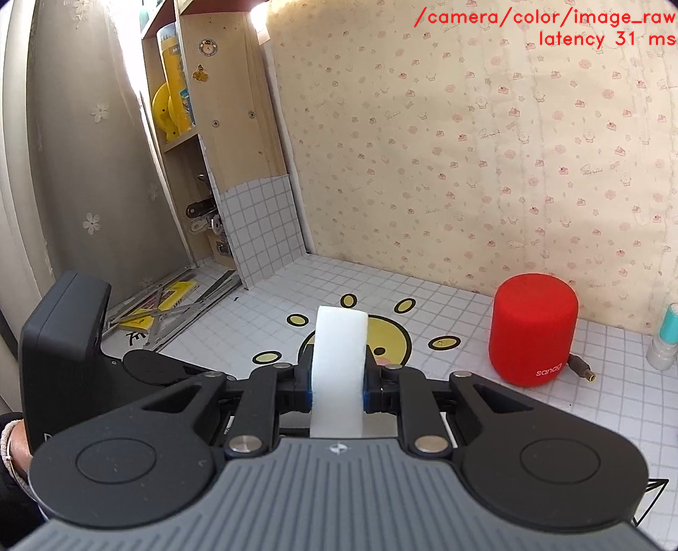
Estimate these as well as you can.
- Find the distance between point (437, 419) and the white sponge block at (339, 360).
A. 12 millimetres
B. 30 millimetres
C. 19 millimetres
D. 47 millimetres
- D
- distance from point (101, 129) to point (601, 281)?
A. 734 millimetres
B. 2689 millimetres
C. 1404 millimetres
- A
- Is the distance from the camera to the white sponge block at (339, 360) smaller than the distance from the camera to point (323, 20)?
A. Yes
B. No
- A
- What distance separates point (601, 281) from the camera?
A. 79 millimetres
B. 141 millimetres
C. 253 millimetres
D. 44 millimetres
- C
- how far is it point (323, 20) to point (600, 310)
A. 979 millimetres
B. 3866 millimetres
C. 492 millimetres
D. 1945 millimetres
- C
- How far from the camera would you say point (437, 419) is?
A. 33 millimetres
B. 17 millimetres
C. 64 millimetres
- C
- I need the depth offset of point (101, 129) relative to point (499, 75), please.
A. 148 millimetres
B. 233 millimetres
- A
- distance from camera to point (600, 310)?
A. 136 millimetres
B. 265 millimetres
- B
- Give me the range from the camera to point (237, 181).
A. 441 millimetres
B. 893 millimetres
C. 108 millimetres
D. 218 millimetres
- A
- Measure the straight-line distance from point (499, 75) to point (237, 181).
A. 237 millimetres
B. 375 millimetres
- B
